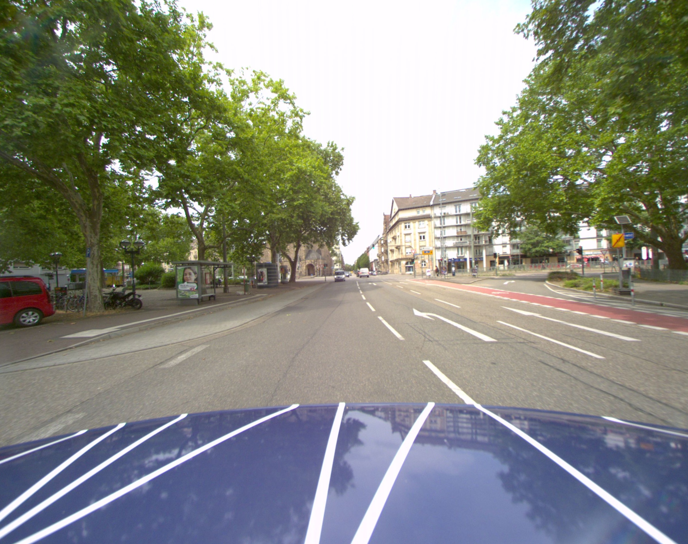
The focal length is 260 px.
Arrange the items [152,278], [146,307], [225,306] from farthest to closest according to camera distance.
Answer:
[152,278]
[146,307]
[225,306]

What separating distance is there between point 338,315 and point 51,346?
809 centimetres

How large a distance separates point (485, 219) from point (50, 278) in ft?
296

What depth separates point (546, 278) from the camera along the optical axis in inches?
1114

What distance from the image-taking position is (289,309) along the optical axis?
44.3ft

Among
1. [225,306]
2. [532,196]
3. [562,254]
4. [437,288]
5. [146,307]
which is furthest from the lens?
[562,254]

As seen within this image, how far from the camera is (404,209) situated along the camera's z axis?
74501mm

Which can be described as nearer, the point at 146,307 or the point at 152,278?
the point at 146,307

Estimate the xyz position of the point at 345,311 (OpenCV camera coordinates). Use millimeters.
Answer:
(57, 1652, 11185)

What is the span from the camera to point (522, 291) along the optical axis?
16245 millimetres

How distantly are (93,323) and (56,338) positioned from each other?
9.48 feet

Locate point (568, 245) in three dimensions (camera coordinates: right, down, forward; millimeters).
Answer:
(51843, -6054, 61130)

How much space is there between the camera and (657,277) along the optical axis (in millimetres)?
18580

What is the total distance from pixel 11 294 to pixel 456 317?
15.0 m

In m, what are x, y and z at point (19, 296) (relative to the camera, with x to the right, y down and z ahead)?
(-11.20, 0.83, 9.03)

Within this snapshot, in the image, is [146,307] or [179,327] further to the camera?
[146,307]

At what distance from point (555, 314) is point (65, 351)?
13.9 m

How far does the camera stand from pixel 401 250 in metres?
74.9

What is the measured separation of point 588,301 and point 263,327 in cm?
1380

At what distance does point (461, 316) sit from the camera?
8825 millimetres

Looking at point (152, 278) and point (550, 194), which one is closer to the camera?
point (550, 194)

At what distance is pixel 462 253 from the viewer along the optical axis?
6871cm

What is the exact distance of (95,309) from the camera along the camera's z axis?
1193cm
